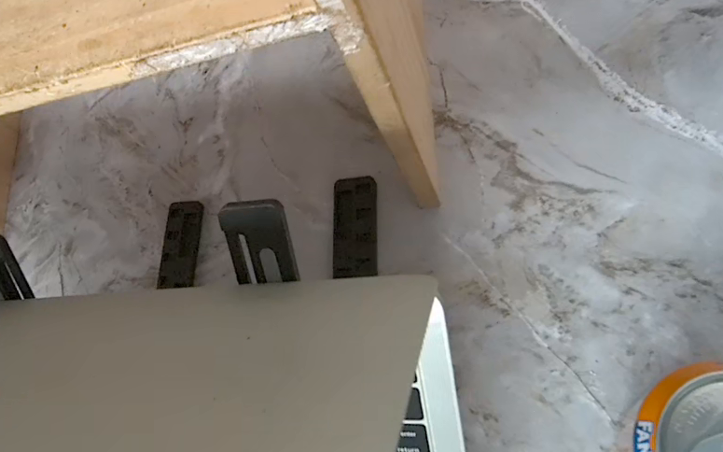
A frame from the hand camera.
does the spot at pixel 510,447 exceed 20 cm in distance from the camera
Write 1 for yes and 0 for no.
1
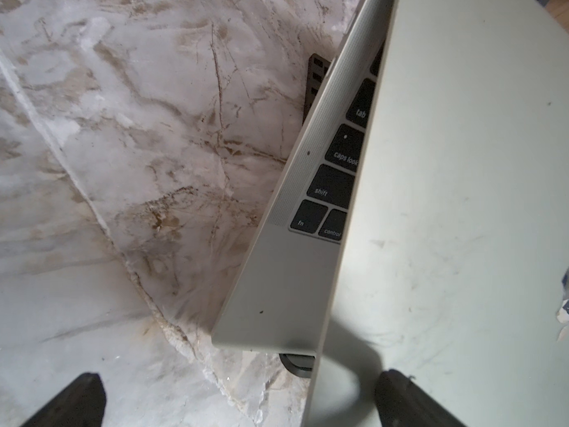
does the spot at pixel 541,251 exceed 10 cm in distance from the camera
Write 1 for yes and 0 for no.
1
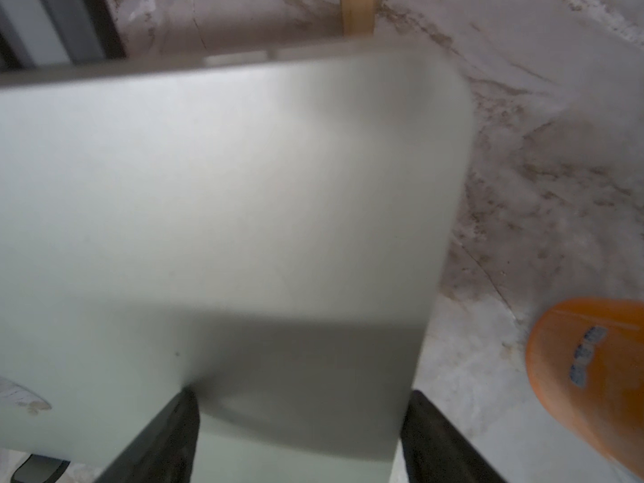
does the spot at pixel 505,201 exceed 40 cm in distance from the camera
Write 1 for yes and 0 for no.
0
